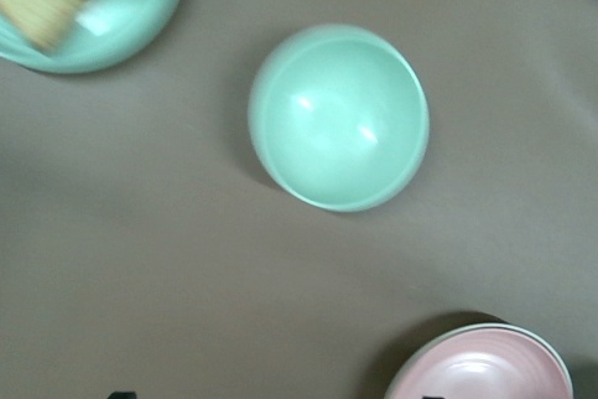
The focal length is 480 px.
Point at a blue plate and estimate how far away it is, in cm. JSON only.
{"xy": [125, 15], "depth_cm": 37.6}
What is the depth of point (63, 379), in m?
0.425
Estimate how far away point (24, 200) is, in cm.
39.5
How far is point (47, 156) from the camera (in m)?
0.392
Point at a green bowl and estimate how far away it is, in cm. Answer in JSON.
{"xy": [337, 105], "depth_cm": 40.5}
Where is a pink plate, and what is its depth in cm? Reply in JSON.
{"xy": [505, 384], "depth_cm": 46.7}
